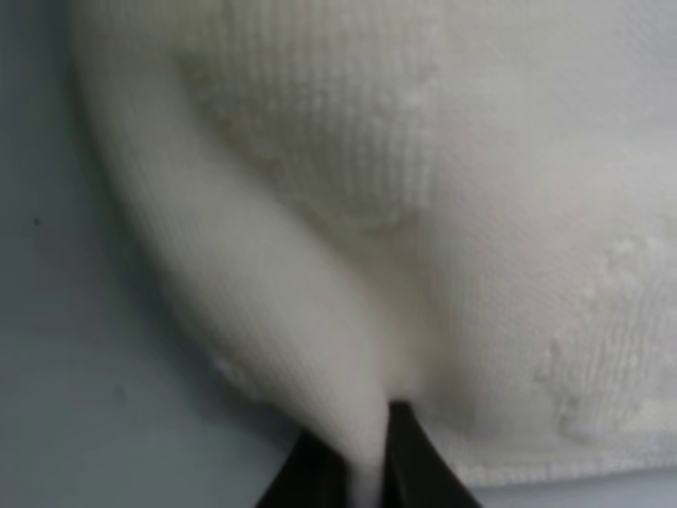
Comparing the point at (443, 434) with the point at (443, 97), the nearer to the camera is the point at (443, 97).
Looking through the camera, the point at (56, 302) is about 11.2cm away.
The z-distance from the camera to the point at (33, 96) is 9.9cm.
The distance of the point at (162, 364) from the point at (443, 434) is about 5.2cm.
The point at (162, 364) lies at roughly 11.7cm from the camera.
Measured in 3D, the distance from the point at (33, 96) to the point at (56, 302) is 3.5cm.
The camera sees the point at (398, 291) at a depth of 10.6cm.
The camera is separated from the point at (363, 116) by 9.3cm.
